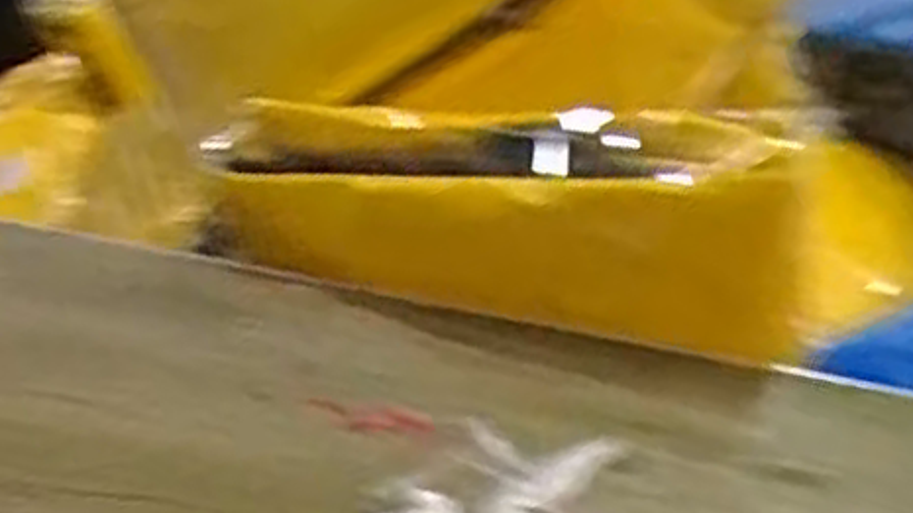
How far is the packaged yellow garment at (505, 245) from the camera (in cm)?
73.8
